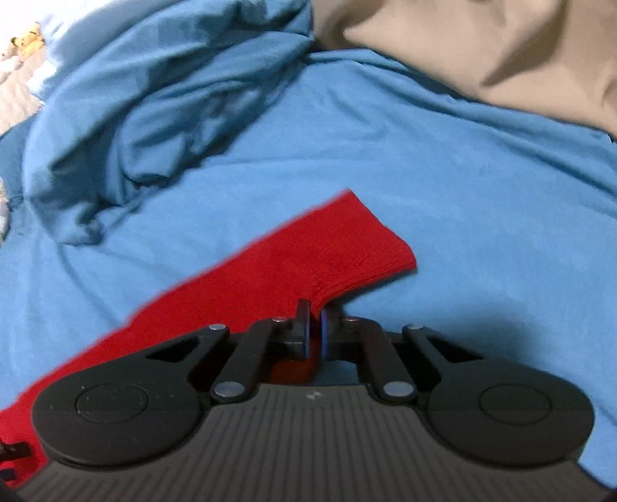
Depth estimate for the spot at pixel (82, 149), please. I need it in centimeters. 24.2
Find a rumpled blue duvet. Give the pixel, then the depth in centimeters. (162, 108), 29.1 cm
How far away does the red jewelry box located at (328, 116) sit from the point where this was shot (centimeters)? Not found
